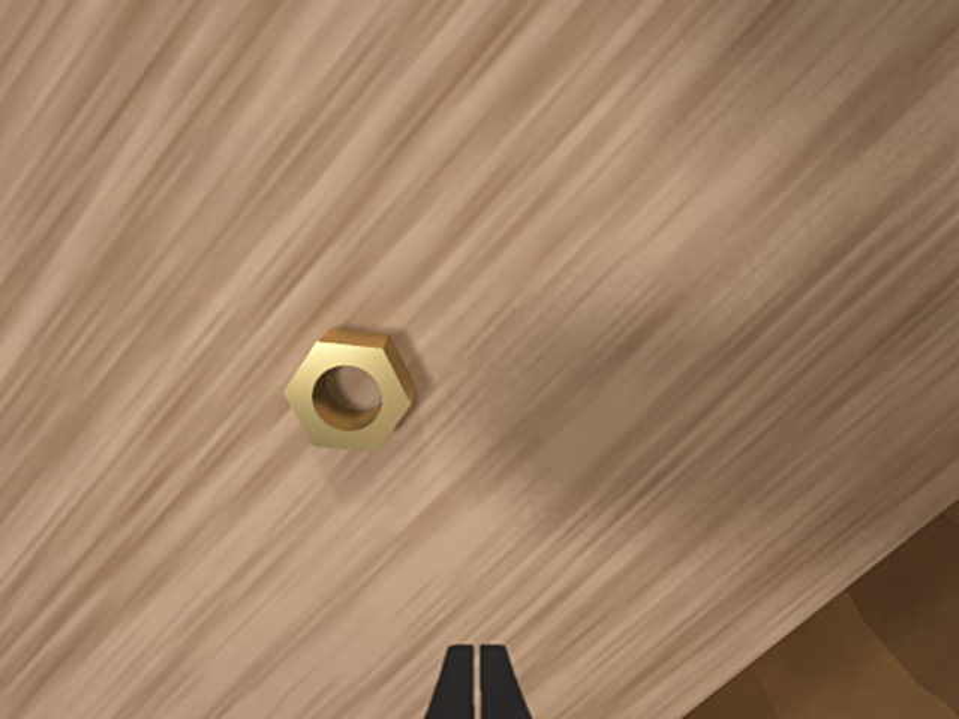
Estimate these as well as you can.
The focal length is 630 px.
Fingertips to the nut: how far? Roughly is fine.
About 10 centimetres.
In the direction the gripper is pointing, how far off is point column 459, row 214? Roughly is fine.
About 10 centimetres.
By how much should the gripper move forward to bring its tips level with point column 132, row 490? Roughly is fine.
About 10 centimetres.
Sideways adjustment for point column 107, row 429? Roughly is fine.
12 centimetres to the left.
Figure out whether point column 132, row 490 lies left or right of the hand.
Left.
